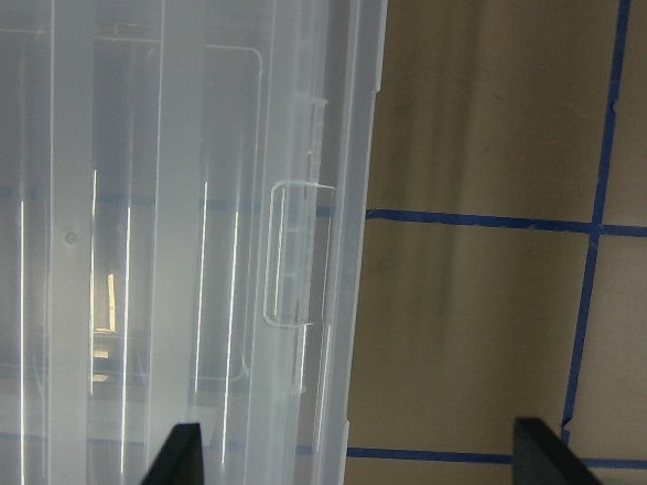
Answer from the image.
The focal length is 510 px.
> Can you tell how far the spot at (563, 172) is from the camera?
I'd estimate 484 millimetres.
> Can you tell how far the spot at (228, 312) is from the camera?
I'd estimate 444 millimetres.
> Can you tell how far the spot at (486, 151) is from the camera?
I'd estimate 479 millimetres.
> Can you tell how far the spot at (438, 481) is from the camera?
I'd estimate 521 millimetres.
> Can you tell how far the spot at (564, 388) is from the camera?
I'd estimate 513 millimetres.
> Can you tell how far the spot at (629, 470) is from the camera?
I'd estimate 527 millimetres.
